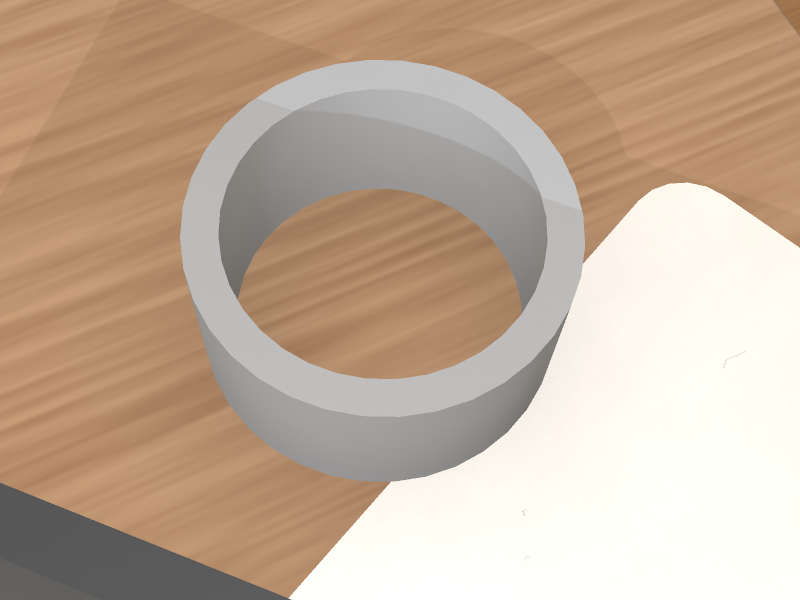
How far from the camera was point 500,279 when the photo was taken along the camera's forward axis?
0.334 metres

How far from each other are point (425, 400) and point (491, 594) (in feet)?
0.198

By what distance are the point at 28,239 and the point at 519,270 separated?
133mm

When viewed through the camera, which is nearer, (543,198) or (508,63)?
(543,198)

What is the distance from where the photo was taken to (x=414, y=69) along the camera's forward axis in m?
0.303

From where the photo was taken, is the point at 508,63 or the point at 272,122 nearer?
the point at 272,122

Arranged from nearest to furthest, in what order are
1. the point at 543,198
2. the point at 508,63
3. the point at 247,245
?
1. the point at 543,198
2. the point at 247,245
3. the point at 508,63

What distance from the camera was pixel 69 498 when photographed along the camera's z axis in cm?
30.4

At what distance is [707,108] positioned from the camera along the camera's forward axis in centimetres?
36.0

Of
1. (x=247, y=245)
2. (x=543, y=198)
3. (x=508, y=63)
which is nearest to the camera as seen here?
(x=543, y=198)

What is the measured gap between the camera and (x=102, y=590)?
12.7cm

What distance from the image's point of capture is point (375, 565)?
0.299 metres

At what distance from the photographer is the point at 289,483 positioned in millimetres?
308

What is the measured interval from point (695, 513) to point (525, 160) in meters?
0.098

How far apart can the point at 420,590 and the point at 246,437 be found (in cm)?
5.8

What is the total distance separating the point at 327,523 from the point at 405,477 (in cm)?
2.2

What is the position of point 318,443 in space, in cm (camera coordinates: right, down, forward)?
(-1.9, 3.4, 28.8)

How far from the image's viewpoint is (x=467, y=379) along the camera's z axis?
0.882 feet

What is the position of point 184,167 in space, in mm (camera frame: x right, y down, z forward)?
(-60, -37, 345)

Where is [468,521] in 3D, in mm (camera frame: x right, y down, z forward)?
(17, 55, 305)

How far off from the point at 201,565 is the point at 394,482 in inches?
7.17

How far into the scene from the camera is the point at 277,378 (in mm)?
268
